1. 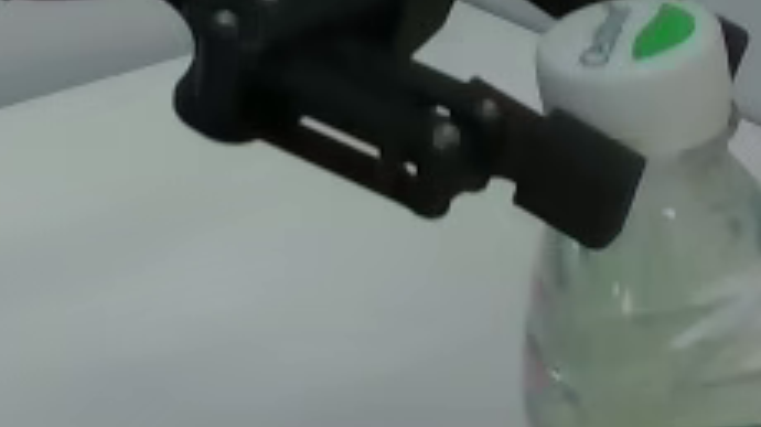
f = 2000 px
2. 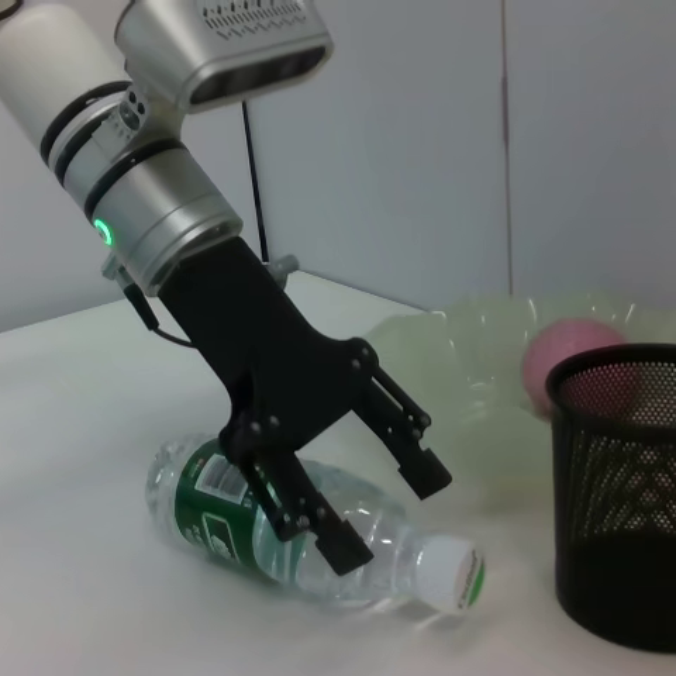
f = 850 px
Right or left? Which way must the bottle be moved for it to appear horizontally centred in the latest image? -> right
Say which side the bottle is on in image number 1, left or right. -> right
